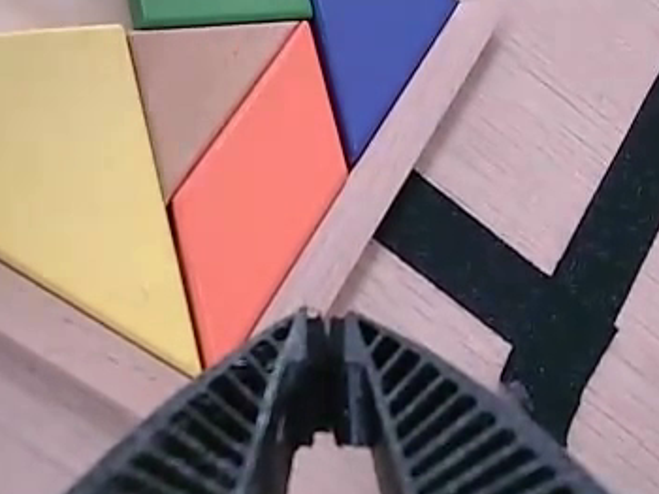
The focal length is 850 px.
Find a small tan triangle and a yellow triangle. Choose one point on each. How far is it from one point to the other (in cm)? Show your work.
Small tan triangle: at (198, 72), depth ≈ 16.7 cm
Yellow triangle: at (10, 136), depth ≈ 15.2 cm
Gap in the image plane ≈ 3.3 cm
Depth gap = 16.7 - 15.2 = 1.5 cm
Distance = √(gap in the image plane² + depth gap²) = √(3.3² + 1.5²) = 3.6 cm
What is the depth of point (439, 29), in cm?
19.1
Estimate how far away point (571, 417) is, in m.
0.184
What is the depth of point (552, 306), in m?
0.190
